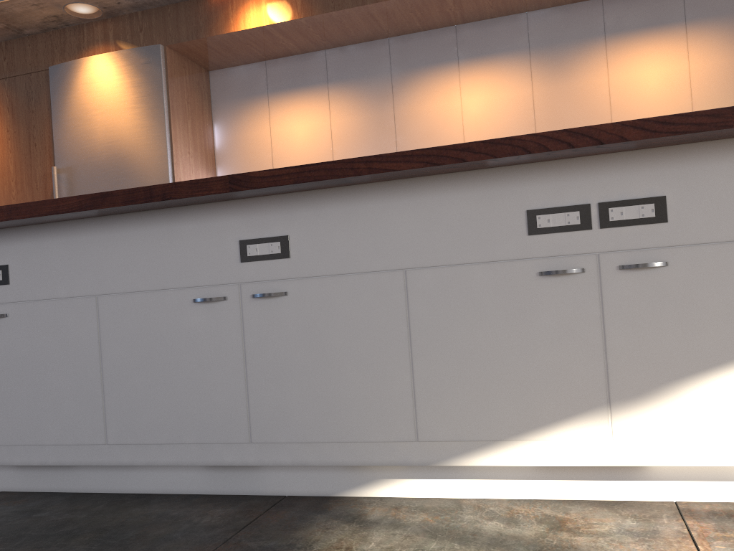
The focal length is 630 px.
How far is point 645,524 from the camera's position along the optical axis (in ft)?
4.95

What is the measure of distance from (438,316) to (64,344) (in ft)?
4.13

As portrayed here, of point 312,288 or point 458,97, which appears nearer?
point 312,288

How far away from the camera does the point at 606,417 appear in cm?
164

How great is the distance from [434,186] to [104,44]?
3.83 metres

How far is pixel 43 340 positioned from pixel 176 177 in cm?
252

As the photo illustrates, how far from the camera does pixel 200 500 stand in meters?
1.96

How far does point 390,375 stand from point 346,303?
24 cm

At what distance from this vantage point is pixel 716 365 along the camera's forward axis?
157cm

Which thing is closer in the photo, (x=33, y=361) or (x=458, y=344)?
(x=458, y=344)

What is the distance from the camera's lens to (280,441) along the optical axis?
1.88m

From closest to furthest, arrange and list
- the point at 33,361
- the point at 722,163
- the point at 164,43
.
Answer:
the point at 722,163, the point at 33,361, the point at 164,43

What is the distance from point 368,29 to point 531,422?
349 centimetres

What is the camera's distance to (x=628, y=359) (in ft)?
5.32

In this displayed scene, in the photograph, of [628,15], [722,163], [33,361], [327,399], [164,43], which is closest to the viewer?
[722,163]

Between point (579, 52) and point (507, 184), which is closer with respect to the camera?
point (507, 184)

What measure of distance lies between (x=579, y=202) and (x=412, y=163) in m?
0.45

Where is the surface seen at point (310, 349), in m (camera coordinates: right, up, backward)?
(-0.24, -0.18, -1.86)

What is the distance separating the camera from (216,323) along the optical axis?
6.37 ft

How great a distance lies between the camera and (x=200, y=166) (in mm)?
4717

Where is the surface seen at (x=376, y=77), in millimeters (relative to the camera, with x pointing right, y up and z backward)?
(-126, 1521, -4568)

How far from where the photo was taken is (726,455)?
1565 mm

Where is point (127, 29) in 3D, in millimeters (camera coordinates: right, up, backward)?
(-1882, 1838, -4485)
